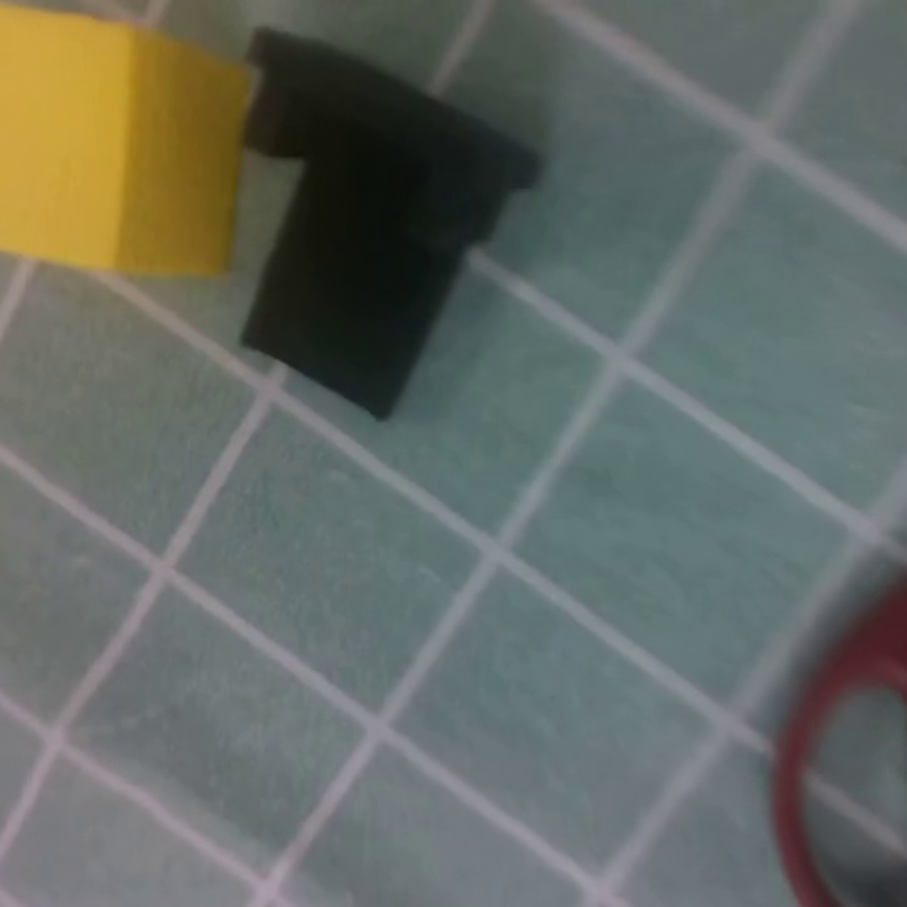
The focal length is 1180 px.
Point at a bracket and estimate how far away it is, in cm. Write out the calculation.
Location: (370, 234)
Edge pixels: (261, 352), (407, 83)
Apparent span = √((407 - 261)² + (352 - 83)²) = 306 px
Physical span ≈ 4.8 cm
Distance from the camera = focal length × physical span / apparent span = 1180 × 4.8 / 306 = 18.5 cm
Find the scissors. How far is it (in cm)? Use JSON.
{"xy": [858, 756], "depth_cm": 19.9}
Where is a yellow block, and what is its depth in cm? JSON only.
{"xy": [85, 158], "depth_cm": 16.2}
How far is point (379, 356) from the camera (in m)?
0.19
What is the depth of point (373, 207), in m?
0.18
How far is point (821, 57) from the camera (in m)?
0.18
